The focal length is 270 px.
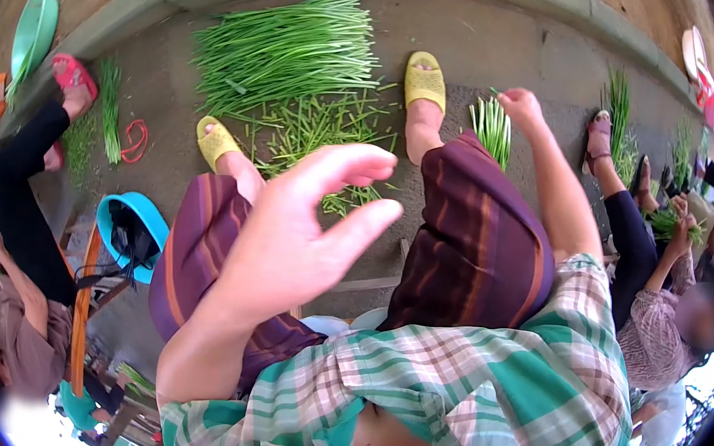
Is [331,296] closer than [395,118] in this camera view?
No

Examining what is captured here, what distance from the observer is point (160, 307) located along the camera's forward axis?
22.6 centimetres

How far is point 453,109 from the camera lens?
593mm

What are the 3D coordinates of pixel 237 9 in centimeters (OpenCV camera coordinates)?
(-28.1, -49.1, 43.6)

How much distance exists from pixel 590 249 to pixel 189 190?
557 millimetres

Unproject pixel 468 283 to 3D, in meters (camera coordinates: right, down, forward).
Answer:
(0.112, 0.063, 0.253)

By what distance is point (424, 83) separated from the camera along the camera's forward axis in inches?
20.60

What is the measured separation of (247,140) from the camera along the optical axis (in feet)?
1.980

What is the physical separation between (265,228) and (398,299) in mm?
295

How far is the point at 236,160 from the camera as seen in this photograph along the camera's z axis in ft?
1.877

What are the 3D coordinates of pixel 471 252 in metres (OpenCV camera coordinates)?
(0.114, 0.031, 0.252)

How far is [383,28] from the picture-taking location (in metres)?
0.495

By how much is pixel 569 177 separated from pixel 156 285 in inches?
21.75

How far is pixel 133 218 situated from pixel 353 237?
2.782 feet

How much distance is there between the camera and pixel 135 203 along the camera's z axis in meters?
0.590

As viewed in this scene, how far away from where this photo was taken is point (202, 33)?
0.451 m

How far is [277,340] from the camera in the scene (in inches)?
13.00

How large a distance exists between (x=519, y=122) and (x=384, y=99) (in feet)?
1.028

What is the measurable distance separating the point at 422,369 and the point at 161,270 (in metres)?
0.290

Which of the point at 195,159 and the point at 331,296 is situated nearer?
the point at 195,159
